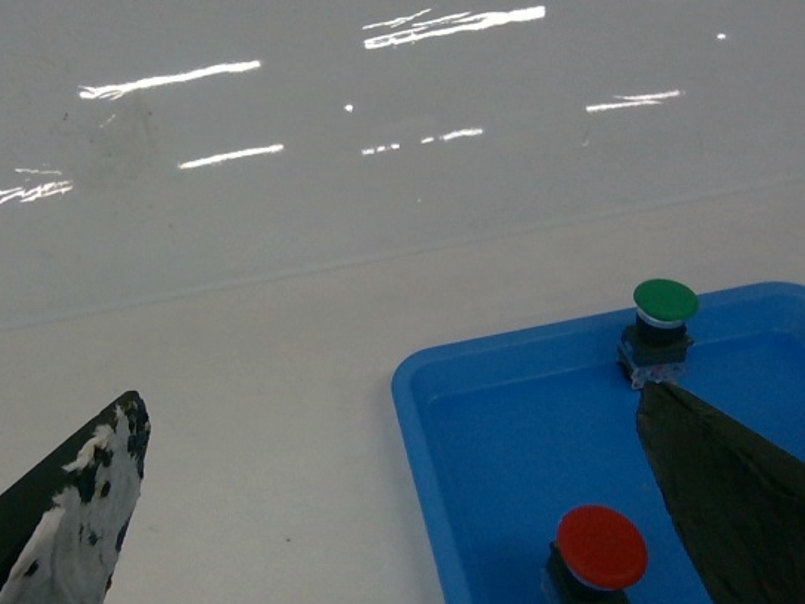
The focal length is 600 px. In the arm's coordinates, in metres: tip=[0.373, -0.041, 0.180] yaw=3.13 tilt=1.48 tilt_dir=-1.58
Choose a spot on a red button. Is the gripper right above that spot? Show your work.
Red button: at (603, 548)
Spot straight below the gripper: below the picture
Offset right in the picture ~ 0.083 m
Offset up in the picture ~ 0.075 m
Picture right, in the arm's axes = (cos(yaw), sin(yaw)) = (cos(3.13), sin(3.13)) = (-1.000, 0.012)
Picture up, in the arm's axes = (-sin(yaw), cos(yaw)) = (-0.012, -1.000)
Move = offset right * picture right + offset up * picture up = 0.083 * (-1.000, 0.012) + 0.075 * (-0.012, -1.000) = (-0.084, -0.074) m
New position = tip + move = (0.373, -0.041) + (-0.084, -0.074) = (0.289, -0.115) m
Distance to move = sqrt((-0.084)**2 + (-0.074)**2) = 0.112 m
Lined up (within 0.02 m)? 0.112 >= 0.02, so no
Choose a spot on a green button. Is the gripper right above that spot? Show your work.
Green button: at (662, 298)
Spot straight below the gripper: below the picture
Offset right in the picture ~ 0.178 m
Offset up in the picture ~ 0.236 m
Picture right, in the arm's axes = (cos(yaw), sin(yaw)) = (cos(3.13), sin(3.13)) = (-1.000, 0.012)
Picture up, in the arm's axes = (-sin(yaw), cos(yaw)) = (-0.012, -1.000)
Move = offset right * picture right + offset up * picture up = 0.178 * (-1.000, 0.012) + 0.236 * (-0.012, -1.000) = (-0.181, -0.234) m
New position = tip + move = (0.373, -0.041) + (-0.181, -0.234) = (0.192, -0.275) m
Distance to move = sqrt((-0.181)**2 + (-0.234)**2) = 0.296 m
Lined up (within 0.02 m)? 0.296 >= 0.02, so no
